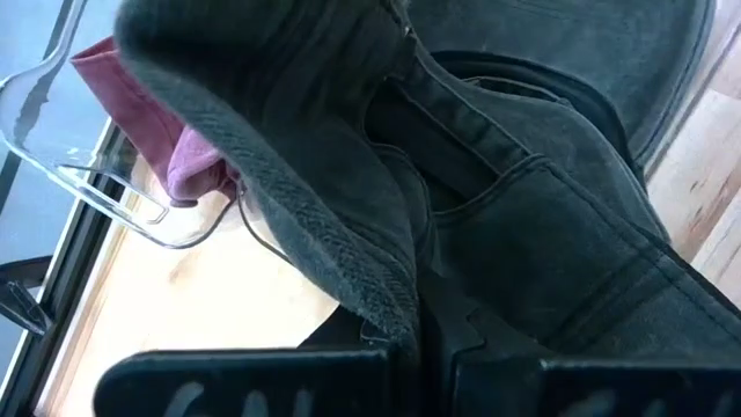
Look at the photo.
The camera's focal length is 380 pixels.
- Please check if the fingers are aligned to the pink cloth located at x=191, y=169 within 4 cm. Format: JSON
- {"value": false}
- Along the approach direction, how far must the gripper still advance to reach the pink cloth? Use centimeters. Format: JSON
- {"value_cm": 9.9}
